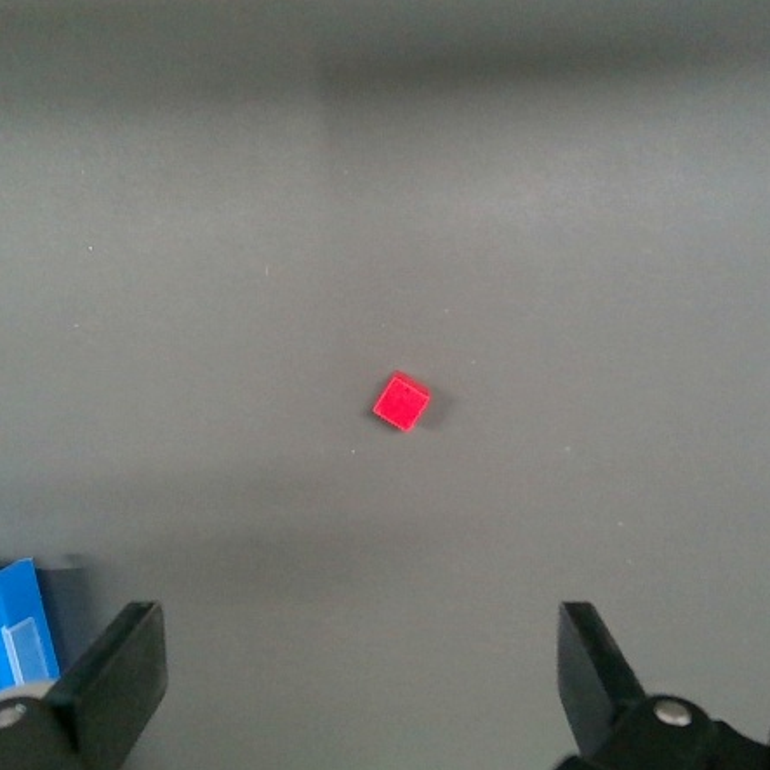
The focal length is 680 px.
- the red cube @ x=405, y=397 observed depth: 56.6 centimetres
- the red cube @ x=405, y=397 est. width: 3.5 centimetres
